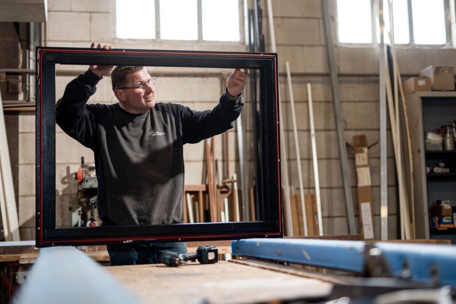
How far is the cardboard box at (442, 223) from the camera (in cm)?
449.6
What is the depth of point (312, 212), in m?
4.492
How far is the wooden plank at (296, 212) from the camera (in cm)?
445.7
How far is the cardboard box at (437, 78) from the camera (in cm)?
458.2
